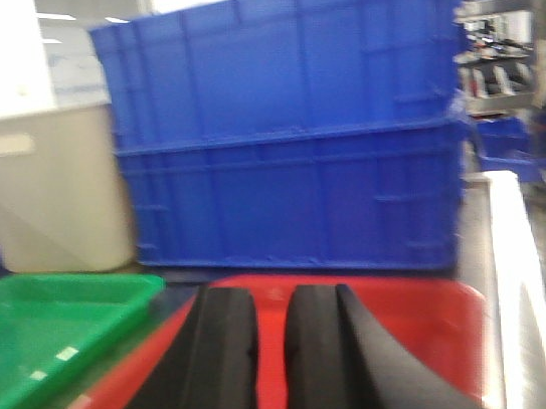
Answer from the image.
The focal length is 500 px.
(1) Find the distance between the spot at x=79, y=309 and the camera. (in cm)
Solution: About 57.7 centimetres from the camera.
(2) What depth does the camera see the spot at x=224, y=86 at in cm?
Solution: Somewhere near 56.2 centimetres.
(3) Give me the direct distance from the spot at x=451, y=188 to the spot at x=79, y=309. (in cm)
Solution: My estimate is 43.5 centimetres.
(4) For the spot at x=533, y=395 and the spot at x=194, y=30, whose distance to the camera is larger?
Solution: The spot at x=194, y=30, it's more distant.
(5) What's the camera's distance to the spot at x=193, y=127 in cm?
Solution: Maybe 59.2 centimetres.
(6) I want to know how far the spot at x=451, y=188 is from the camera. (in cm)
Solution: The spot at x=451, y=188 sits about 51.6 centimetres away.
